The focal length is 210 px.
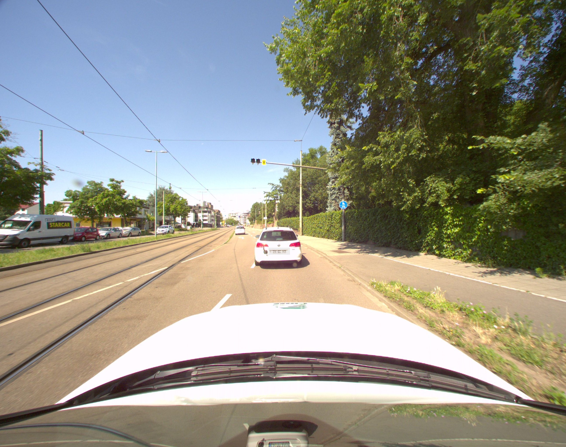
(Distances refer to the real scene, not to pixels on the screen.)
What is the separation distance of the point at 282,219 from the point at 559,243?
34.7m

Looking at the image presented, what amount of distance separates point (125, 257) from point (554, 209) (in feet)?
50.7

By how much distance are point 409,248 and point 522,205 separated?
4.58 meters

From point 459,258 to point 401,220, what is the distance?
393cm

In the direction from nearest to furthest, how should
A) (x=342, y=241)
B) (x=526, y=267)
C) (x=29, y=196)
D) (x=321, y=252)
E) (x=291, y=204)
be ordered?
1. (x=526, y=267)
2. (x=321, y=252)
3. (x=342, y=241)
4. (x=29, y=196)
5. (x=291, y=204)

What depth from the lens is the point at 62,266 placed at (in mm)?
8014

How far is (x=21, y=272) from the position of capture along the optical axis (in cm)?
705

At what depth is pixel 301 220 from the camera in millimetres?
26518

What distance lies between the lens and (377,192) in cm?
841

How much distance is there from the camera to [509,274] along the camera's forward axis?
5368 mm

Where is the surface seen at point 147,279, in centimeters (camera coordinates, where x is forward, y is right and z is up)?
(612, -403, -164)

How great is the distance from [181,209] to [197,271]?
60003 mm

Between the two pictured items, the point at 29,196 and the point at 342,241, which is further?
the point at 29,196

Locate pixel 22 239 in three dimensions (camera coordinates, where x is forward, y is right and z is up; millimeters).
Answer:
(15841, -19753, -1277)

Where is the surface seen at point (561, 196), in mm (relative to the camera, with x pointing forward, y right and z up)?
(5352, 6937, 632)

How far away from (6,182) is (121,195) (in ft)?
67.3

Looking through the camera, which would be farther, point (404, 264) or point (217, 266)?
point (217, 266)

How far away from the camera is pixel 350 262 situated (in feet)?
25.0

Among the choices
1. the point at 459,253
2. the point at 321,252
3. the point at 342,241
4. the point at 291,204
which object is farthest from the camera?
the point at 291,204

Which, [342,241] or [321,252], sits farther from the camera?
[342,241]

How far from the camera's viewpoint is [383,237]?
1217 cm

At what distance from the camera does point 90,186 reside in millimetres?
38248

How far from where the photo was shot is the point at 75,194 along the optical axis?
35652 millimetres
